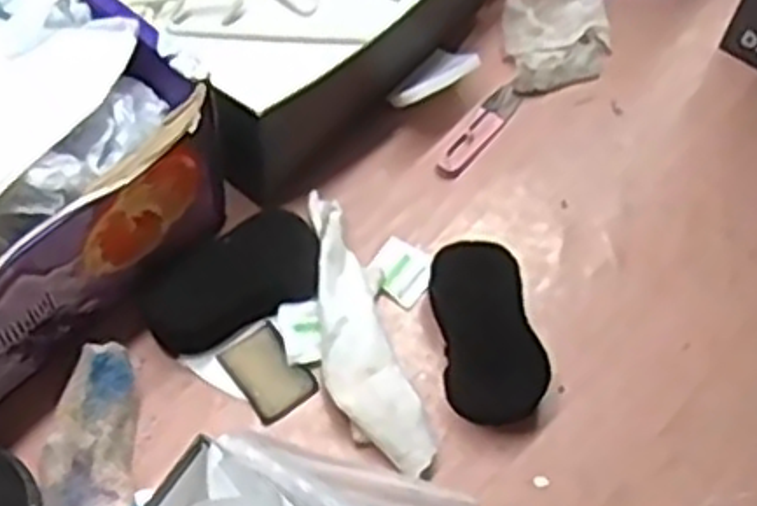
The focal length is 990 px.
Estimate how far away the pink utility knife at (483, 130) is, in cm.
76.4
